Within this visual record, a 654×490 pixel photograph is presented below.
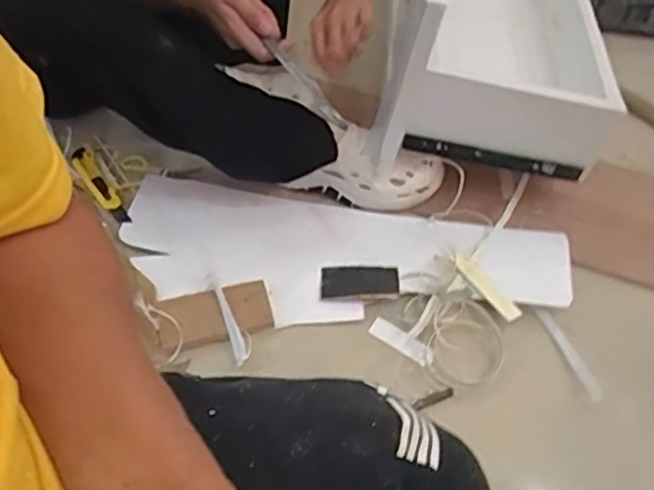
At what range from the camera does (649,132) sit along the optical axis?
1014 mm

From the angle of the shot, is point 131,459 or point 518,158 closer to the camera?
point 131,459

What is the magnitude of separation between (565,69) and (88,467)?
3.264ft

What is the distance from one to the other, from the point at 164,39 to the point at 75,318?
0.489 m

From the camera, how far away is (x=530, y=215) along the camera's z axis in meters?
0.929

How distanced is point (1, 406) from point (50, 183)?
0.366 ft

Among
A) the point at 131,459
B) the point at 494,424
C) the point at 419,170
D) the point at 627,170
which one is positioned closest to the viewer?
the point at 131,459

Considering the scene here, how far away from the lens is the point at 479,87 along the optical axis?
79.5 centimetres

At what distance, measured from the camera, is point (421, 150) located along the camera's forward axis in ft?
2.877

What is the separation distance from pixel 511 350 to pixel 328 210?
31.1cm

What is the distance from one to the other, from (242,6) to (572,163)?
0.454 m

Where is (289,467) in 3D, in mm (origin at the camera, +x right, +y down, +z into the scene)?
(-28, 167, 485)

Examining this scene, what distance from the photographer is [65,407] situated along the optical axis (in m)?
0.304

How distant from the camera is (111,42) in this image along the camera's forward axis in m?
0.724

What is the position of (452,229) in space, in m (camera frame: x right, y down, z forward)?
(0.172, -0.021, 0.902)

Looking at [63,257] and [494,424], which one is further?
[494,424]

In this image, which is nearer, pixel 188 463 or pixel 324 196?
pixel 188 463

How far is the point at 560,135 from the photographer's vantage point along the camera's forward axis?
824mm

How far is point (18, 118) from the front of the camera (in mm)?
315

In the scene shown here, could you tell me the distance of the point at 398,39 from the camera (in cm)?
78.8

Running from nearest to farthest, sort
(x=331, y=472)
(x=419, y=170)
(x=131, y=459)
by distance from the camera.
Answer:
(x=131, y=459) < (x=331, y=472) < (x=419, y=170)

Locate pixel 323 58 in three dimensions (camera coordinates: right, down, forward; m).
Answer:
(-0.004, -0.223, 0.791)

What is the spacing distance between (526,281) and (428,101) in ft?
0.859
